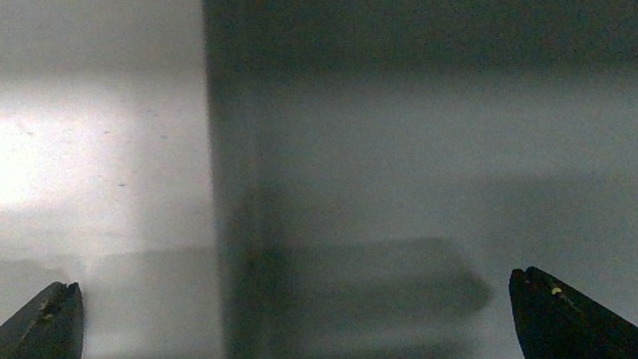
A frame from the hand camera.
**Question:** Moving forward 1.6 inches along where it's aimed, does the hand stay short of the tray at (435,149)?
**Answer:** No

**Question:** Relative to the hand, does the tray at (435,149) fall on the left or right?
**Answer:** Right

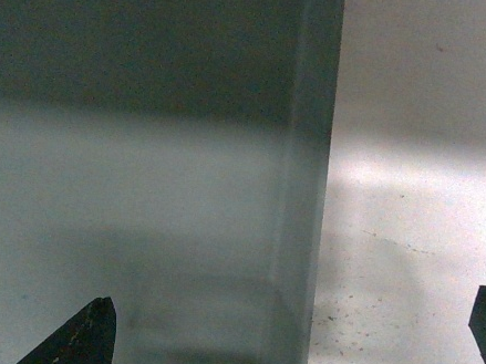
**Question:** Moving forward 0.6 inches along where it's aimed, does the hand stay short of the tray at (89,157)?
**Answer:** Yes

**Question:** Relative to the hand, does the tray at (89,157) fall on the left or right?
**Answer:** Left

